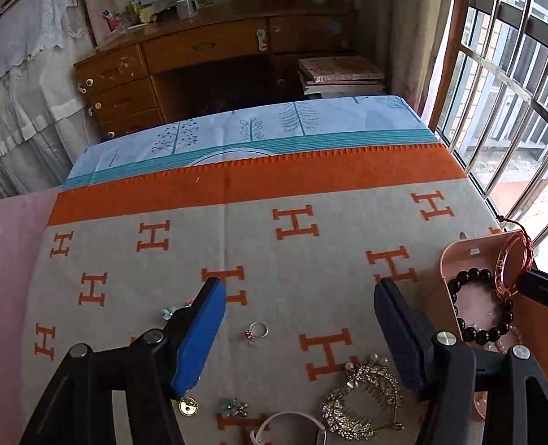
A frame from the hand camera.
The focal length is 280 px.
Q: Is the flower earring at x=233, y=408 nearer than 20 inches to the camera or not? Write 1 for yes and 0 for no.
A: 1
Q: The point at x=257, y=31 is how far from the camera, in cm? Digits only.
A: 83.6
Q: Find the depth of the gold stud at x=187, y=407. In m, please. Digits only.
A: 0.200
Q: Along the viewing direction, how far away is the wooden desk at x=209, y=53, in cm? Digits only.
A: 89.1
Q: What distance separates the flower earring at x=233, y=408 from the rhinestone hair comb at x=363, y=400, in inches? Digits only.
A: 4.4
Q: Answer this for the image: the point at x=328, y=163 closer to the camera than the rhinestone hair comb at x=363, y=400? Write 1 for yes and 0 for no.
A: 0
